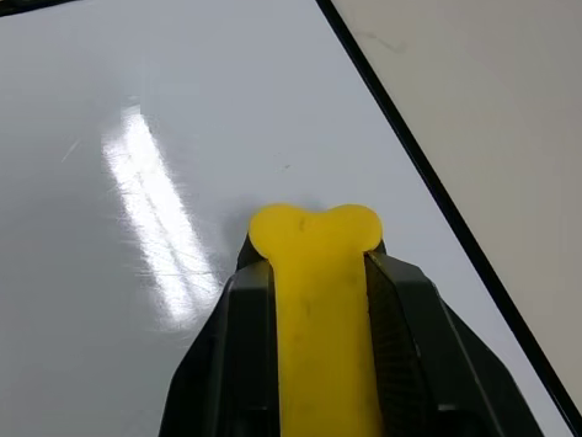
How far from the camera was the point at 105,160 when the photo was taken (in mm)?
119

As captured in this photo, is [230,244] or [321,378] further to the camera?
[230,244]

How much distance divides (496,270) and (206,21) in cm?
10.2

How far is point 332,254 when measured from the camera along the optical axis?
100mm

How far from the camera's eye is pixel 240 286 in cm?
8.4

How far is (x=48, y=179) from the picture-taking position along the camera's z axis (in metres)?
0.115

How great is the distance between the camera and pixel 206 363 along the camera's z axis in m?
0.068

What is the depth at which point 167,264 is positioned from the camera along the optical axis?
114mm

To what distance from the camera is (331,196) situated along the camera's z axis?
124mm

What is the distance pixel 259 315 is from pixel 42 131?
0.081 meters

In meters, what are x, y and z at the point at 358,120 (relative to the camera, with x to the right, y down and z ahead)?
(0.018, -0.026, 0.133)

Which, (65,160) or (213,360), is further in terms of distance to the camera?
(65,160)

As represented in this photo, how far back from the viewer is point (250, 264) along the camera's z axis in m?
0.101

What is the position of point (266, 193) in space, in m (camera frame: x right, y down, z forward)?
(-0.006, -0.006, 0.124)

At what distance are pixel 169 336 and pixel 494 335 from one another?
7.5 centimetres

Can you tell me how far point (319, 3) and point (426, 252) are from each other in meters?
0.080

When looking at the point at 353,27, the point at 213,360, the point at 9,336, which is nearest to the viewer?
the point at 213,360
